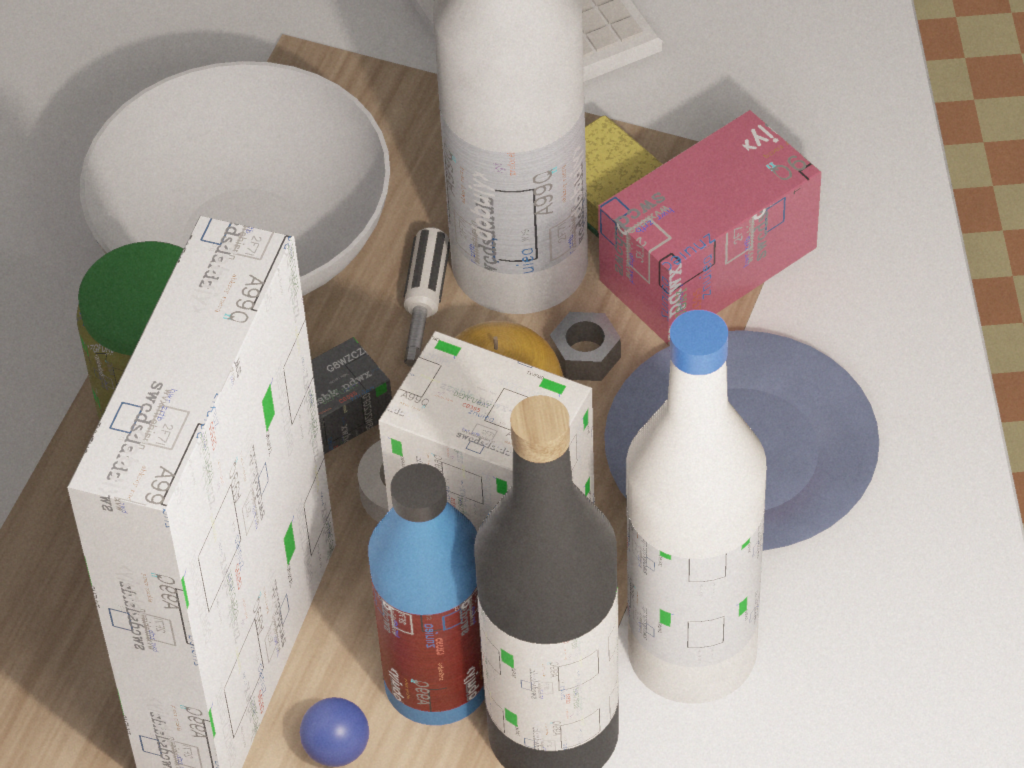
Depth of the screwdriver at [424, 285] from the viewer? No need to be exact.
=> About 2.0 metres
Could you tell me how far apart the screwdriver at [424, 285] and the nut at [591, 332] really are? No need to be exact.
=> About 0.1 metres
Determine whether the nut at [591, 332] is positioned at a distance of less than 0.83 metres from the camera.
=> No
